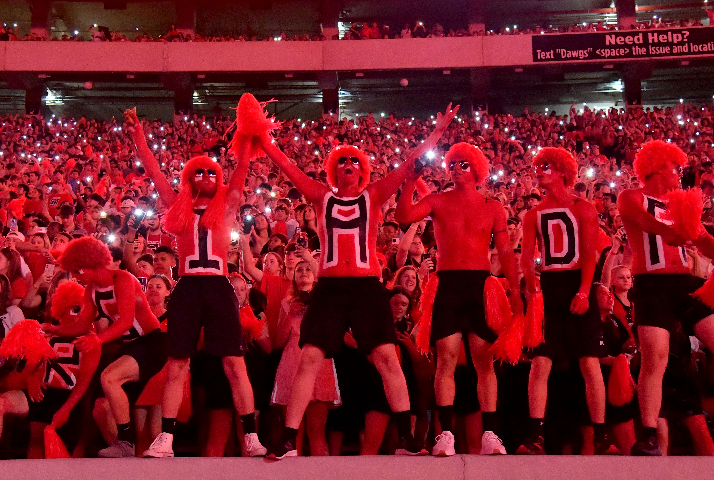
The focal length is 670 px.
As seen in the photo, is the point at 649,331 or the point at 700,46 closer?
the point at 649,331

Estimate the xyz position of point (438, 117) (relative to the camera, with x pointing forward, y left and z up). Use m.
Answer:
(4.22, -0.51, 0.77)

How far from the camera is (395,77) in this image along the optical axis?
21.8 metres

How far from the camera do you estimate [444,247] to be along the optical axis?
4.01 meters

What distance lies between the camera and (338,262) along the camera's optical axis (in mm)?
3871

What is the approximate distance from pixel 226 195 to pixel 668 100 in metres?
22.4

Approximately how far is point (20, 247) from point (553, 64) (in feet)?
55.8

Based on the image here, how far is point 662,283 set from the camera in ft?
12.8

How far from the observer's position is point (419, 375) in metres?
4.74

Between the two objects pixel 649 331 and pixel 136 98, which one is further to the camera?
pixel 136 98

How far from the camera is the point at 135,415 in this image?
4.52m

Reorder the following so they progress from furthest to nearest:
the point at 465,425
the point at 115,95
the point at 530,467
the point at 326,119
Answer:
the point at 115,95 → the point at 326,119 → the point at 465,425 → the point at 530,467

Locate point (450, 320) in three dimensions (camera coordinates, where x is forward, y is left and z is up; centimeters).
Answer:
(381, -53, -46)

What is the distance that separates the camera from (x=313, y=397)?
4.50 m

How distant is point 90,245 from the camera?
4352mm

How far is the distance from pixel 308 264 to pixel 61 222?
4.22m

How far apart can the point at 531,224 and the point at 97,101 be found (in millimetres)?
22625

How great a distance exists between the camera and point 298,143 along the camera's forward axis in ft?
51.9

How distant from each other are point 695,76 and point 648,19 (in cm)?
248

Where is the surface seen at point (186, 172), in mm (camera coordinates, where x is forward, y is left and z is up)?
(4215, 1070, 424)

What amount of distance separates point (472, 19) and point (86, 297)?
1941 centimetres

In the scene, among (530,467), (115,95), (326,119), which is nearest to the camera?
(530,467)

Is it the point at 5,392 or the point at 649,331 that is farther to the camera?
the point at 5,392
